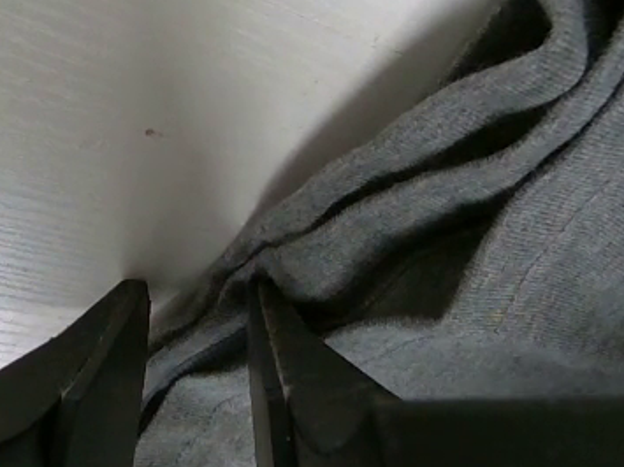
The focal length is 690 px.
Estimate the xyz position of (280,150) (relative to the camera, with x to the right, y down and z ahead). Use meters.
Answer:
(-0.006, -0.015, 0.121)

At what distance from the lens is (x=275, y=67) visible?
0.11 meters

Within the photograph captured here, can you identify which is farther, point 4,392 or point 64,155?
point 64,155

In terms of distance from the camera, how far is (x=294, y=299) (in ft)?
0.47

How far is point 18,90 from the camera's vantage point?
0.10 meters

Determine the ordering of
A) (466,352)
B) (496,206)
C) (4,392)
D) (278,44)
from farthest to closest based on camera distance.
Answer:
1. (466,352)
2. (496,206)
3. (278,44)
4. (4,392)

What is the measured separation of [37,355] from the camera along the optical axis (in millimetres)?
95

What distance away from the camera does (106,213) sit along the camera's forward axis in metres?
0.12

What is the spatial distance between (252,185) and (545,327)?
70mm

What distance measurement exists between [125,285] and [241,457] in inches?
3.02

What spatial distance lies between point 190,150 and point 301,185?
22 mm

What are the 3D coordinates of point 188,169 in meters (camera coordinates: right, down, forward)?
(-0.022, -0.011, 0.120)

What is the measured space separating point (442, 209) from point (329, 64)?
0.04 meters

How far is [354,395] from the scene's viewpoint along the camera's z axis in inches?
3.35

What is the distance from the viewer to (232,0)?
0.10 meters

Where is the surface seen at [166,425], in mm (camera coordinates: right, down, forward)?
(-37, 48, 172)

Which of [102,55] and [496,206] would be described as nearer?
[102,55]

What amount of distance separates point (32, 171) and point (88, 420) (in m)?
0.05

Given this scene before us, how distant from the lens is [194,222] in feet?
0.43

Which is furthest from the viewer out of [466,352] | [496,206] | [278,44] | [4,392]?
[466,352]

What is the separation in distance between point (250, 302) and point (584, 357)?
0.08 m

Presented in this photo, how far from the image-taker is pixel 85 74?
100mm

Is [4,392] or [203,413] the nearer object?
[4,392]
